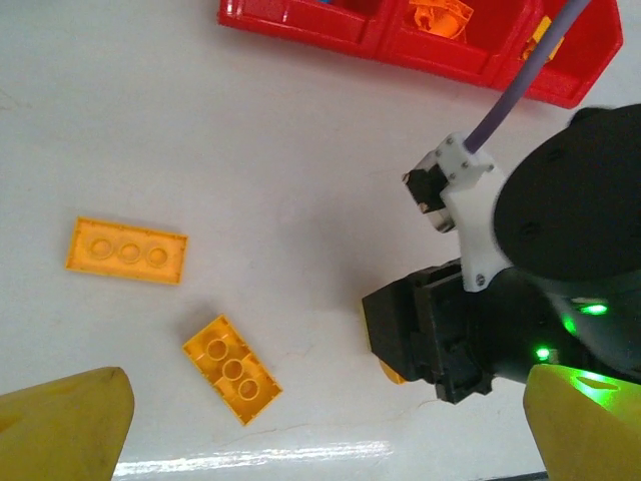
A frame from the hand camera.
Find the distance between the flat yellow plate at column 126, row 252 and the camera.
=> 23.7 cm
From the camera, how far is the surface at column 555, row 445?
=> 8.3 cm
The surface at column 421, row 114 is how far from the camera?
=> 35.3 cm
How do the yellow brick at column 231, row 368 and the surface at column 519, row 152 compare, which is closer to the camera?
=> The yellow brick at column 231, row 368
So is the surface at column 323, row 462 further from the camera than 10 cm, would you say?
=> Yes
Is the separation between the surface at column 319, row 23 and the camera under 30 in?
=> Yes
